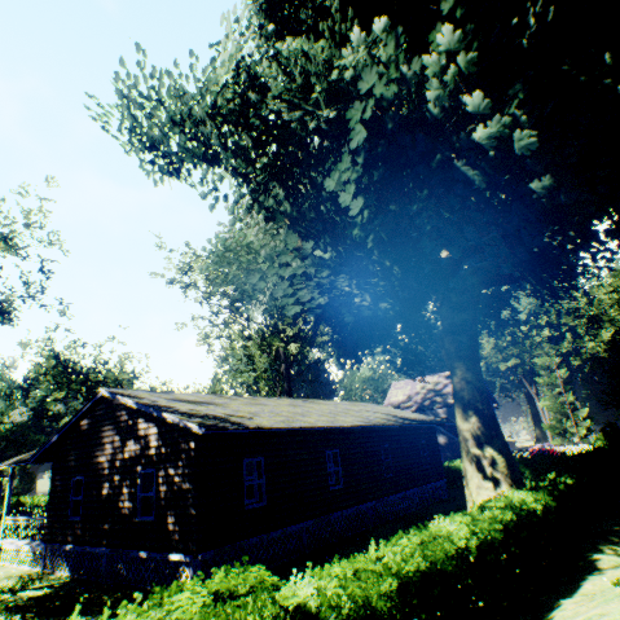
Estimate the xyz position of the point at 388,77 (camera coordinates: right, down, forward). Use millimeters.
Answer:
(1724, -5092, 8827)

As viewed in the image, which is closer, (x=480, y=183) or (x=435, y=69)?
(x=435, y=69)

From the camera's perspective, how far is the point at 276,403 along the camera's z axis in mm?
21752

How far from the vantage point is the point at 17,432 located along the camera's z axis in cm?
7114

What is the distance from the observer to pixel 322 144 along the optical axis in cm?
1165

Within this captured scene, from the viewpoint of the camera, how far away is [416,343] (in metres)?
23.0

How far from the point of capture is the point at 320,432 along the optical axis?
18.6 meters

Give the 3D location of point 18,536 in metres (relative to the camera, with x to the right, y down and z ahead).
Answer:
(-14.76, 11.41, 21.21)

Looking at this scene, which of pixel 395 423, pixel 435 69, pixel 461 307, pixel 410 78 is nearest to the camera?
pixel 435 69

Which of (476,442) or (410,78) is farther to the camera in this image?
(476,442)

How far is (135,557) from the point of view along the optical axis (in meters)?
14.1

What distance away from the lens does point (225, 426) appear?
1306 cm

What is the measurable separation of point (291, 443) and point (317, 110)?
12.4 metres

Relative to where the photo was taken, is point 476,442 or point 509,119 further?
point 476,442

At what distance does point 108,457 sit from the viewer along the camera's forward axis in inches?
639

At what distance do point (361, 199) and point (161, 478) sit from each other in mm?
11084

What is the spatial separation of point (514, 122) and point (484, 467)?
502 inches

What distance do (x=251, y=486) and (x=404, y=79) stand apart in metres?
22.6

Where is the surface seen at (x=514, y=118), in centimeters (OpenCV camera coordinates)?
(393, -370, 788)

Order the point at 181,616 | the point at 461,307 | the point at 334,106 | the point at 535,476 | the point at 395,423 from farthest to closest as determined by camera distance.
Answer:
the point at 535,476 → the point at 395,423 → the point at 461,307 → the point at 334,106 → the point at 181,616

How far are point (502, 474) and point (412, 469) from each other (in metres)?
9.57

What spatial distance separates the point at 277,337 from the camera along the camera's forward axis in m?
35.9

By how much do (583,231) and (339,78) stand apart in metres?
8.81
